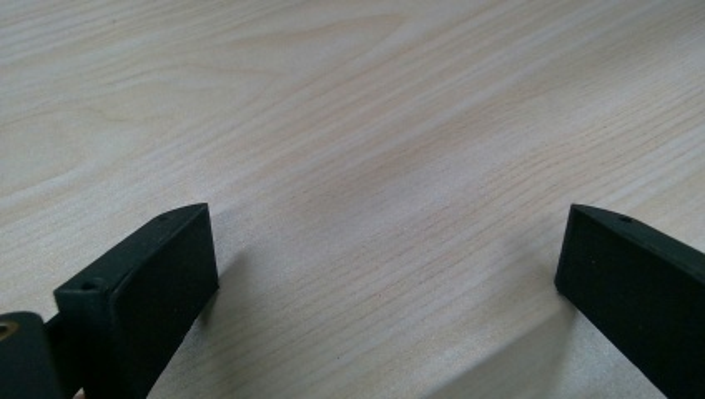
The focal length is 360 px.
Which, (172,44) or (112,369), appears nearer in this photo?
(112,369)

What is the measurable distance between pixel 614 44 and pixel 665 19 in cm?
3.5

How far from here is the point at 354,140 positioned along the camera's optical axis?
0.142 metres

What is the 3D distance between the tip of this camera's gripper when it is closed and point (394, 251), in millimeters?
14

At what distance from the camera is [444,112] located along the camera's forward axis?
0.487ft

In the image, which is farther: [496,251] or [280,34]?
[280,34]

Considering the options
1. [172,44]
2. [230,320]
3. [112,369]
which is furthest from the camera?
[172,44]

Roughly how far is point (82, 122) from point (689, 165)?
0.787 ft

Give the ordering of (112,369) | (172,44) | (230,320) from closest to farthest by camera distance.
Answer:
(112,369) → (230,320) → (172,44)

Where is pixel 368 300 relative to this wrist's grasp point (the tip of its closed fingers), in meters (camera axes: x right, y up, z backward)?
(-0.005, -0.024, -0.001)

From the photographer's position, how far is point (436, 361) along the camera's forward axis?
106mm

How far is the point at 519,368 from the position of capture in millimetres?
106

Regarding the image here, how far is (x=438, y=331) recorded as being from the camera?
0.110 metres

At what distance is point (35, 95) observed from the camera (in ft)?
0.498

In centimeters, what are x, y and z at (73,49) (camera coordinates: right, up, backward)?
(-12.8, 6.9, -16.4)

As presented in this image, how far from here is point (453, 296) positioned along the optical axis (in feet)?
0.377

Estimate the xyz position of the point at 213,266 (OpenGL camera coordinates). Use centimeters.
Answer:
(-4.1, -2.0, -10.7)

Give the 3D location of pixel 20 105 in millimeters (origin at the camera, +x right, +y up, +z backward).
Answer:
(-138, 39, -149)

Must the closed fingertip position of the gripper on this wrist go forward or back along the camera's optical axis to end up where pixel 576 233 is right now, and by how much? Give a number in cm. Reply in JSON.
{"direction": "back", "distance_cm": 2.5}

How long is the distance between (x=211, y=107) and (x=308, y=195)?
59 mm

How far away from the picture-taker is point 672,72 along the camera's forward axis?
0.523ft

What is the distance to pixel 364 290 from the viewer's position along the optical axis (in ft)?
0.379

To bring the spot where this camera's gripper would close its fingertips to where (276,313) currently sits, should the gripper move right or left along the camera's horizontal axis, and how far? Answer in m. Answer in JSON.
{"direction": "left", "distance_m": 0.033}

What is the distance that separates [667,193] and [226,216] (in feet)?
0.527

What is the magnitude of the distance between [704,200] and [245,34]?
199 mm

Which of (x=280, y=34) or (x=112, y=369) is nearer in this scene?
(x=112, y=369)

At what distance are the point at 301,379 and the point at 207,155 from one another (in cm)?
8.8
